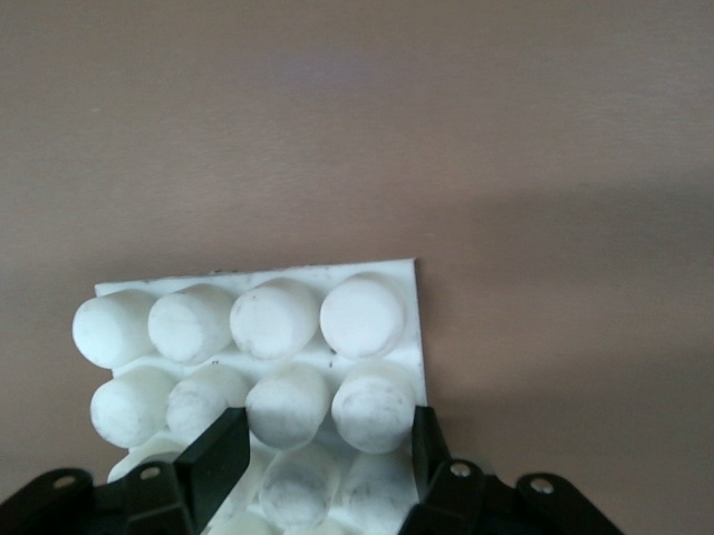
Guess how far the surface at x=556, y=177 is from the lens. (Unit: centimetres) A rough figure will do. About 14 centimetres
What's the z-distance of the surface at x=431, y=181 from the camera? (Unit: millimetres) About 144 millimetres
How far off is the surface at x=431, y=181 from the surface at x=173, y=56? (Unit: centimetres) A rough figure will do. About 10 centimetres
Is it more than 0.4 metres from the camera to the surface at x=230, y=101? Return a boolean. False
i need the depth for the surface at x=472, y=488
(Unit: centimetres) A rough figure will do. About 11 centimetres
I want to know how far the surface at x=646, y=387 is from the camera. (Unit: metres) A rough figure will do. About 0.14 metres
